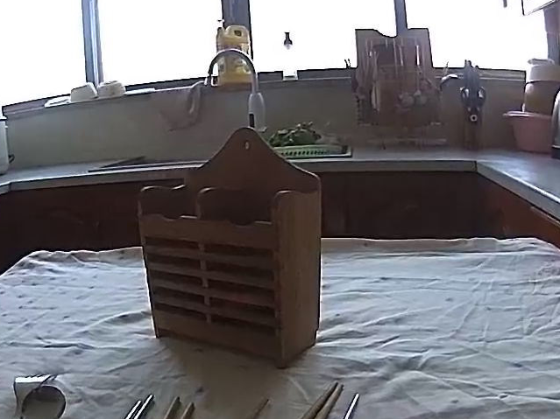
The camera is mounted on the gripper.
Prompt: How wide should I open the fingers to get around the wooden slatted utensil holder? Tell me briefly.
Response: About 15.7cm across.

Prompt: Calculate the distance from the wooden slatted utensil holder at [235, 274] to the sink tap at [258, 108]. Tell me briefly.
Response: roughly 150.9cm

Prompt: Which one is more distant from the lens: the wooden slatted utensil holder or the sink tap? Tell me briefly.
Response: The sink tap lies farther out.

